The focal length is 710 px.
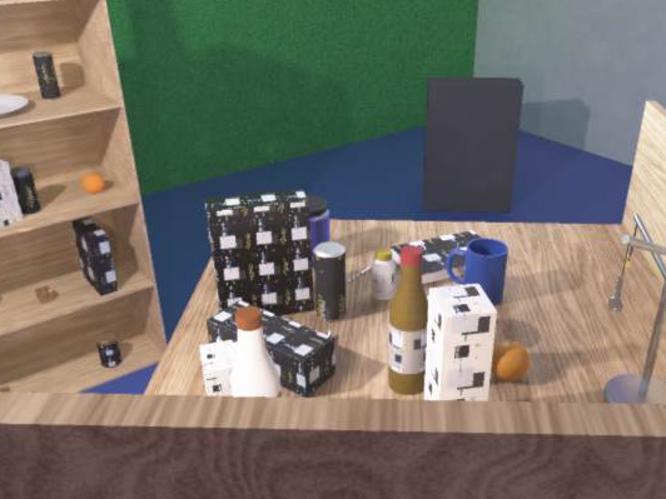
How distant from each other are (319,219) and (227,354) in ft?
1.635

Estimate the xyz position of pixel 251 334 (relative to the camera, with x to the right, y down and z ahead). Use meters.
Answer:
(-0.096, 0.100, 0.842)

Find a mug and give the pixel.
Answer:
(483, 267)

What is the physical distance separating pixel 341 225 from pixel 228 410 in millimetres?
1316

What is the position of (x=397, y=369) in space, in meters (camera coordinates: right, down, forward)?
(0.095, 0.178, 1.043)

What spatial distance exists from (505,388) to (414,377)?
145 millimetres

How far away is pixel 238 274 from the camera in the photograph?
1.213 m

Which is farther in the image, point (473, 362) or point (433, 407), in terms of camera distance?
point (473, 362)

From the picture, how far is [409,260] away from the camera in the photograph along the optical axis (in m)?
0.970

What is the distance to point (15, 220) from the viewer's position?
2214 mm

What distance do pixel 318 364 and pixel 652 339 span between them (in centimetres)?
48.5

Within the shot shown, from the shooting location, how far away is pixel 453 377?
35.83 inches

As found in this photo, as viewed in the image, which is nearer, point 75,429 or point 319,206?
point 75,429

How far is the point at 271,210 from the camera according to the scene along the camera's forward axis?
1177mm

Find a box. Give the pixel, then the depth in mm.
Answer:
(458, 343), 887 mm

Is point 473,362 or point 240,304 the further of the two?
point 240,304

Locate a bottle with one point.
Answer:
[408, 327]

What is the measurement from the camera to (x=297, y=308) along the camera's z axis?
4.167 ft

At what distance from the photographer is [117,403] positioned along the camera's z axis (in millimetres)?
299

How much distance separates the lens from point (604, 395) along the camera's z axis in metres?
1.029
